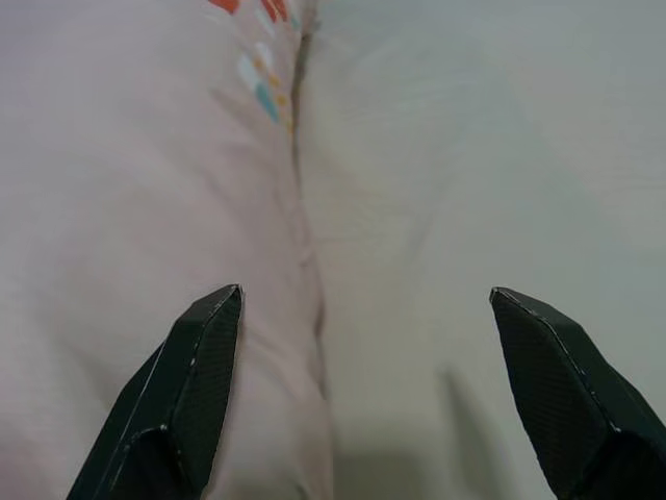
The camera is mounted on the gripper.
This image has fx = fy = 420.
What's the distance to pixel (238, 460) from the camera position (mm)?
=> 105 millimetres
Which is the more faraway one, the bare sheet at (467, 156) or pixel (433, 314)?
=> the bare sheet at (467, 156)
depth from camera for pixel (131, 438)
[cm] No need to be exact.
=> 7 centimetres
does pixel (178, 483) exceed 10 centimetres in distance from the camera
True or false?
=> false
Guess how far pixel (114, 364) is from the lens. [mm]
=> 95 millimetres
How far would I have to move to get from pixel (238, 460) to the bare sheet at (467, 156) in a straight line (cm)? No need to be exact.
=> 22 centimetres
